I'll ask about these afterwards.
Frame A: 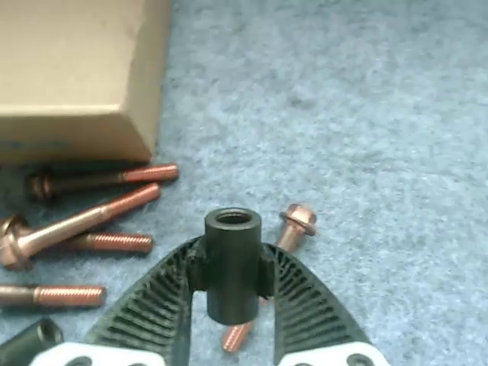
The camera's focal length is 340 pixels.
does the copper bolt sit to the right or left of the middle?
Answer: Left.
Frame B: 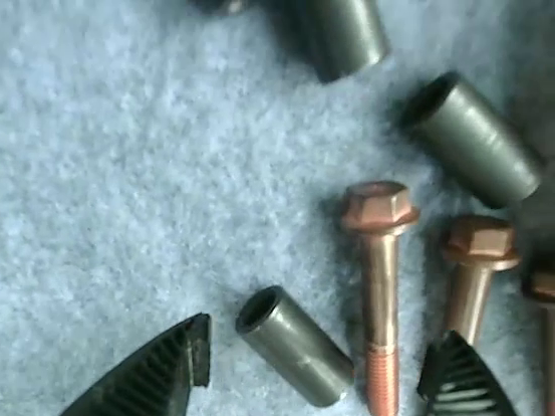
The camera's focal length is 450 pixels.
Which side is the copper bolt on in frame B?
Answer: Right.
